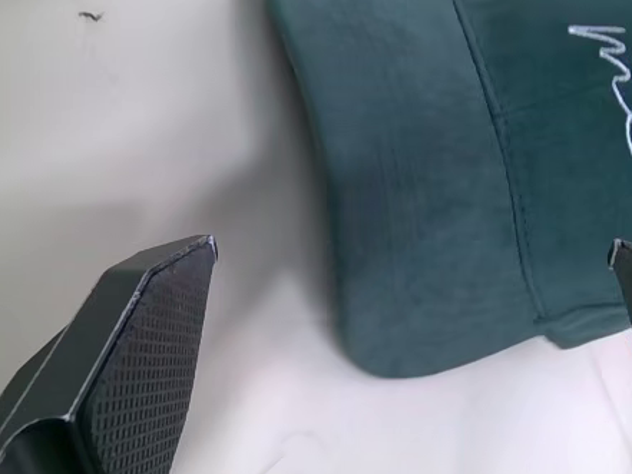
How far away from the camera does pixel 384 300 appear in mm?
157

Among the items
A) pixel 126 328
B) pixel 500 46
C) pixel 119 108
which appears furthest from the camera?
pixel 500 46

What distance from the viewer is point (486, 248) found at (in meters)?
0.173

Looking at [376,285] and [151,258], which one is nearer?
[151,258]

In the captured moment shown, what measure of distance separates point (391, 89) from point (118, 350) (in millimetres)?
125

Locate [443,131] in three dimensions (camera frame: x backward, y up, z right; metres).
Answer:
(-0.169, 0.032, 0.039)

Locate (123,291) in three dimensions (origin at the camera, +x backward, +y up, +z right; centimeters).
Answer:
(-7.1, -0.7, -2.4)

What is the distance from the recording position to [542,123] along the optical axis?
179 millimetres

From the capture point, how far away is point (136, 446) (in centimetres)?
6.9

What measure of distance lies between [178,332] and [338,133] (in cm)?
8.4

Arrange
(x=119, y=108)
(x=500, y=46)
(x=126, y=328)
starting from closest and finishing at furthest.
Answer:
(x=126, y=328) < (x=119, y=108) < (x=500, y=46)

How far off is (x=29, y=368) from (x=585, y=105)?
0.573 feet

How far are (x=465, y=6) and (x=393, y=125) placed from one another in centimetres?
7.2

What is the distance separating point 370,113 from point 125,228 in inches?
2.91

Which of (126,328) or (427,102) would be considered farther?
(427,102)

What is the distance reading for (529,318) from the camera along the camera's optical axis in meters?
0.191

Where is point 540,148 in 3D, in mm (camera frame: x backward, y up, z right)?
(-178, 28, 72)

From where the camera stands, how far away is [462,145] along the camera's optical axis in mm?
171

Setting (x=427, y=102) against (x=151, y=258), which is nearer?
(x=151, y=258)

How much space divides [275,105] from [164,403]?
0.109 metres

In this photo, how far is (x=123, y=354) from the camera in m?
0.065

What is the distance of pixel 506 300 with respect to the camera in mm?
182

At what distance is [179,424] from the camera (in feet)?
0.275
